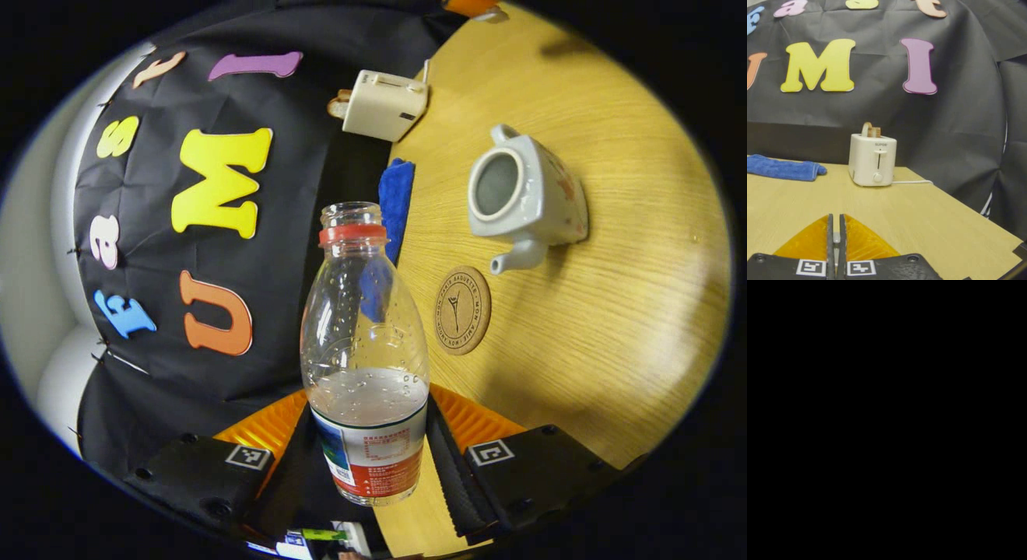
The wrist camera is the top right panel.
camera to the folded blue cloth located at (772, 167) distance pls
(in cm)
46 cm

How far apart are pixel (946, 88) and the wooden table located at (921, 231) in real space, point to point in cm?
67 cm

Could you estimate how far the wooden table located at (921, 231) is from the camera in cm?
27 cm

does pixel (922, 223) sit closer to the lens than the white toaster located at (872, 160) does
(yes/no)
Yes

From the camera's point of view, is pixel (941, 218) more than 59 cm away? (yes/no)
No

i need the depth for pixel (801, 65)
(in cm)
66 cm

If I'm looking through this camera, how far away is pixel (805, 149) in cm?
68 cm

How far does the camera sit from pixel (946, 88) in cm?
71 cm

